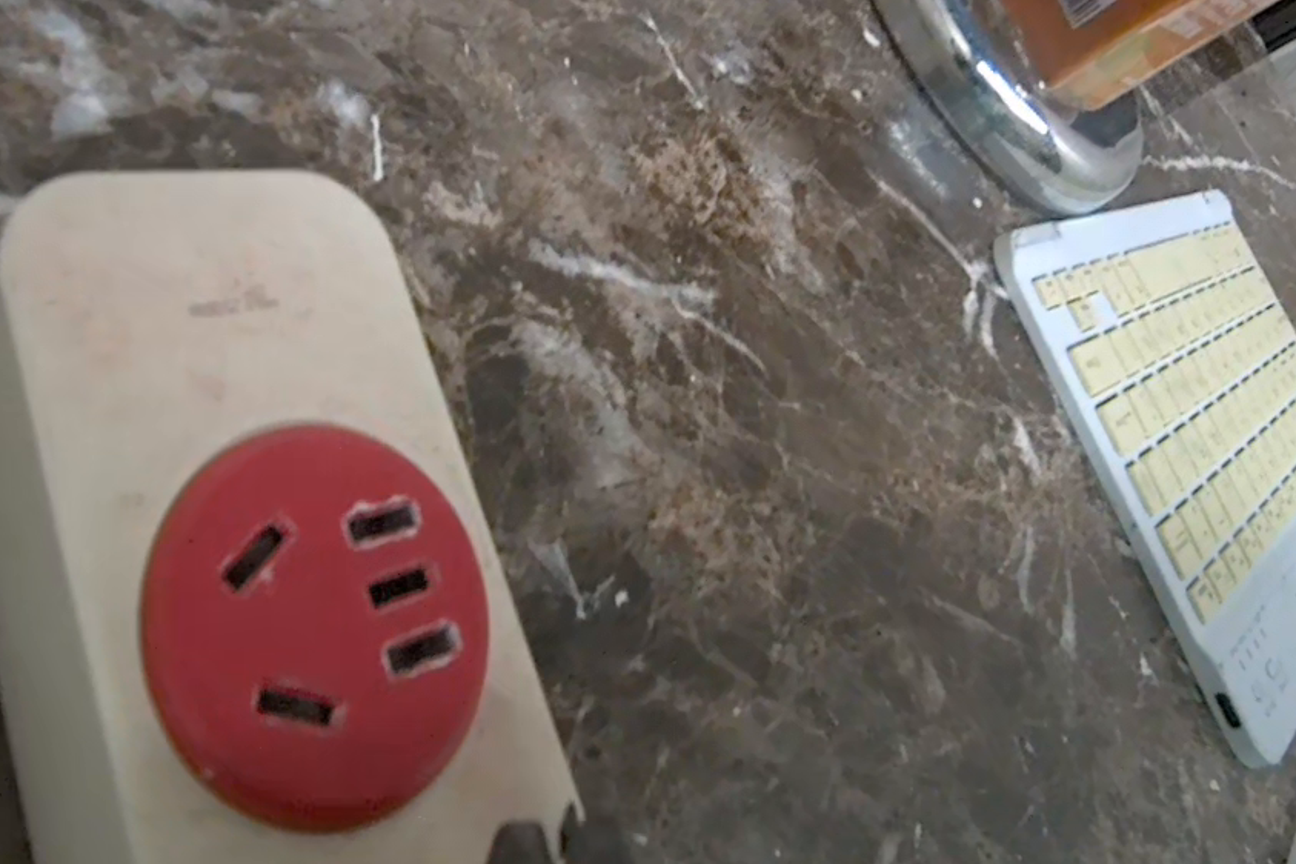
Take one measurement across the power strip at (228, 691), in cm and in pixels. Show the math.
True size ≈ 5.2 cm
Edge pixels: (10, 738), (521, 629)
Apparent size = sqrt((521 - 10)^2 + (738 - 629)^2) = 522 px
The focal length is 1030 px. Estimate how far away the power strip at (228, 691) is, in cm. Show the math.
Depth = focal length * true size / apparent size = 1030 * 5.2 / 522 = 10.3 cm
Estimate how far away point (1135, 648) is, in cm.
26.4
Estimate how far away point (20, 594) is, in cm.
9.7
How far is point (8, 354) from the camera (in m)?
0.097
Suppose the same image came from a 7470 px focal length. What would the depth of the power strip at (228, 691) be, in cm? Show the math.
Depth = focal length * true size / apparent size = 7470 * 5.2 / 522 = 74.4 cm
